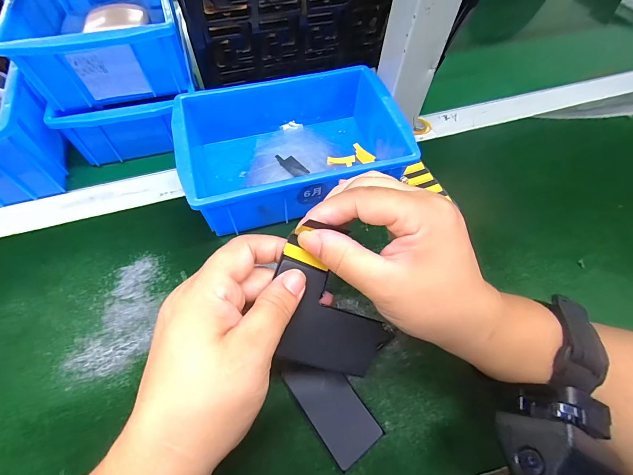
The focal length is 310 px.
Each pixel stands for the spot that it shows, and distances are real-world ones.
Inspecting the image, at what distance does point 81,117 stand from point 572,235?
0.473m

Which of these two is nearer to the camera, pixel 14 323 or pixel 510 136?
pixel 14 323

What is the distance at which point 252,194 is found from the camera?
243 millimetres

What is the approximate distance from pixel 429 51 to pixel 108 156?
0.333 metres

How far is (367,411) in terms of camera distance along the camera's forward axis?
213 millimetres

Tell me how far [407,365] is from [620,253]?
0.239 meters

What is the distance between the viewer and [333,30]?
0.315m

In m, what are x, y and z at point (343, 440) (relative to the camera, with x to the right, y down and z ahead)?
(0.018, 0.134, 0.204)

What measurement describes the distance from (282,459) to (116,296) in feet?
0.592

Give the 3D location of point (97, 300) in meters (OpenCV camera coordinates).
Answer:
(-0.179, 0.052, 0.252)

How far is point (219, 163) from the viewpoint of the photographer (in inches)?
12.80

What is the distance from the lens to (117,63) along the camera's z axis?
26.6 cm

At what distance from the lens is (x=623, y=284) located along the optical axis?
27.5cm

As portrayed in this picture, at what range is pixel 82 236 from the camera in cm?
28.4

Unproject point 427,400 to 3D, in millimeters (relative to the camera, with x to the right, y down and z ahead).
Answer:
(79, 117, 221)

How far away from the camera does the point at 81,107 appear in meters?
0.285

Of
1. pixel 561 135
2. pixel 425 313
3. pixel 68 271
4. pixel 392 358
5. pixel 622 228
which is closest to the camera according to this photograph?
pixel 425 313

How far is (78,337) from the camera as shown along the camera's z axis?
0.237 meters

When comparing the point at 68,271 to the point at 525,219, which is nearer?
the point at 68,271

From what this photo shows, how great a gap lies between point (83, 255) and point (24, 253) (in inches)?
2.17

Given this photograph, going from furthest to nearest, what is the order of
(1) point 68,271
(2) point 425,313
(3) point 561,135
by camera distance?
(3) point 561,135
(1) point 68,271
(2) point 425,313

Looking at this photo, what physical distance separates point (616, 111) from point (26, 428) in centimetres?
67.6
